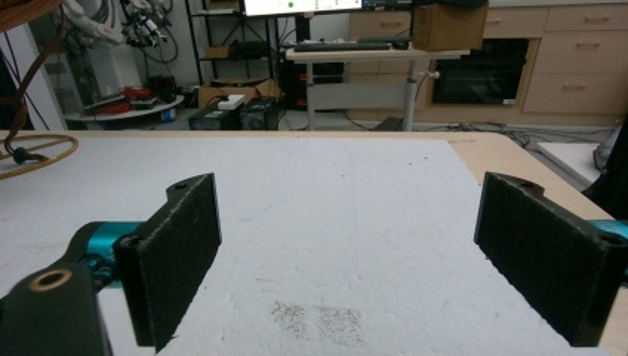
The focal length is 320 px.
Comparing the spot at pixel (277, 282) and the spot at pixel (273, 110), the smaller distance from the camera belongs to the spot at pixel (277, 282).
Comparing the spot at pixel (245, 31) and the spot at pixel (99, 33), the smaller distance from the camera belongs to the spot at pixel (99, 33).
Comparing the spot at pixel (381, 254) and the spot at pixel (511, 104), the smaller distance from the camera belongs to the spot at pixel (381, 254).
The distance separating the spot at pixel (99, 33) and the spot at pixel (288, 98) is roughly 1.5m.
